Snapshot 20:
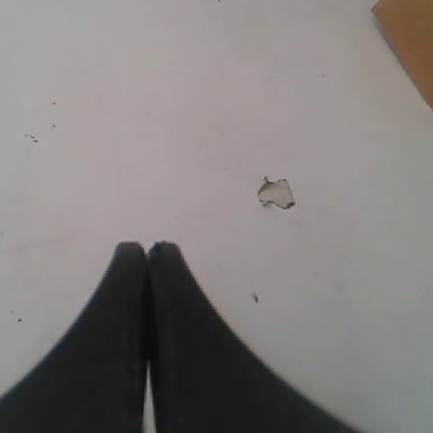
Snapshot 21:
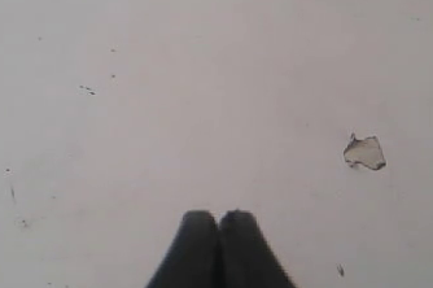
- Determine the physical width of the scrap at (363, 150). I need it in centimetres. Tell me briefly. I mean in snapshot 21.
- Roughly 1.9 cm.
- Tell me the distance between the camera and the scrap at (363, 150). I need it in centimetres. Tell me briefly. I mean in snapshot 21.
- Roughly 31.6 cm from the viewpoint.
